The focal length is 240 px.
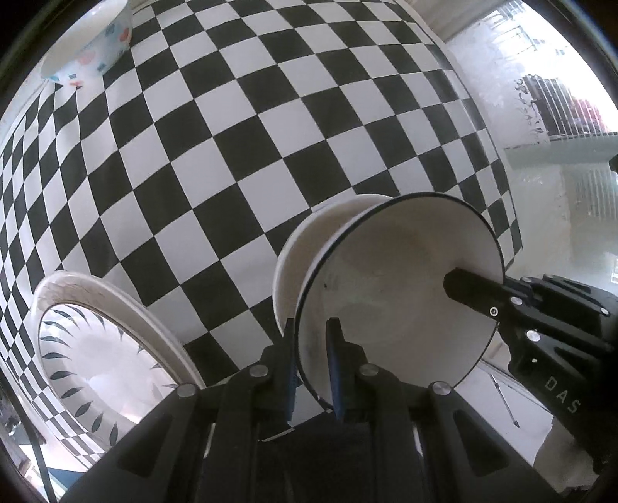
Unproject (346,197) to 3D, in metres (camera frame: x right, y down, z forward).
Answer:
(0.029, -0.050, 0.180)

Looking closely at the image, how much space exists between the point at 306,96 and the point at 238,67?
6.6 centimetres

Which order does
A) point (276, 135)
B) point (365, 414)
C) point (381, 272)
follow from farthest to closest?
point (276, 135) → point (381, 272) → point (365, 414)

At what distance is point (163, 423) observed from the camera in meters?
0.049

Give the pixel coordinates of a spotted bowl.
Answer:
(89, 43)

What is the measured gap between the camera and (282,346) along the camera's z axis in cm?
9.5

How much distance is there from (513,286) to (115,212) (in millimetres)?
278

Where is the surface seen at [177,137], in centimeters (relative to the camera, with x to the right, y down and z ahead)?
(-10.2, -9.6, 14.7)

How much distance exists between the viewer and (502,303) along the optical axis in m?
0.083

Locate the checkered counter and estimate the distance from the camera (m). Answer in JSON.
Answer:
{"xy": [232, 128], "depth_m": 0.155}

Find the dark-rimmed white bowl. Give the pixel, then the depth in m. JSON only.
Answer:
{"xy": [398, 294], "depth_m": 0.140}

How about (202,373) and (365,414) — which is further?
(202,373)

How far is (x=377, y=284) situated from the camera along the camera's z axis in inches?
5.45

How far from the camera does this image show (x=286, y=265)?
0.148m

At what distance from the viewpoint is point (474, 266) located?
0.107 m

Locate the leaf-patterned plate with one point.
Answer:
[89,348]

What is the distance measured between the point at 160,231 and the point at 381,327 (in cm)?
17.3

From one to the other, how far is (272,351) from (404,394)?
0.054 m

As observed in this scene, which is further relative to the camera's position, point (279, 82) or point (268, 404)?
point (279, 82)

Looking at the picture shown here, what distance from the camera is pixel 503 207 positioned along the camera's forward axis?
217 millimetres

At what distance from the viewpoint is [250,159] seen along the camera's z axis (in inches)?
6.37
